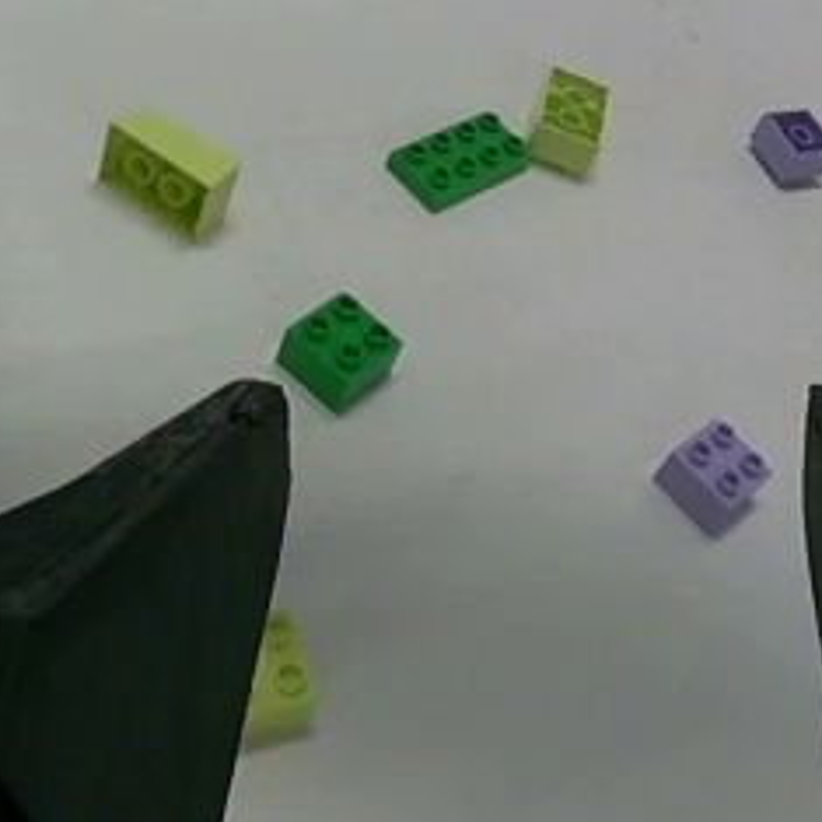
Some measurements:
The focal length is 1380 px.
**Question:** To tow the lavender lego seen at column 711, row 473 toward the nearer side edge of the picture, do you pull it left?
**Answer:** no

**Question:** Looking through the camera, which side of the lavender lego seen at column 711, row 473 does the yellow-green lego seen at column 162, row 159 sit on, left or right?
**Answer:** left

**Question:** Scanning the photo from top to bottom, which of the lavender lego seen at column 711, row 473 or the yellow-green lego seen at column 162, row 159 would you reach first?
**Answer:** the yellow-green lego

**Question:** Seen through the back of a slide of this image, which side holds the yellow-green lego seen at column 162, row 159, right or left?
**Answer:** right

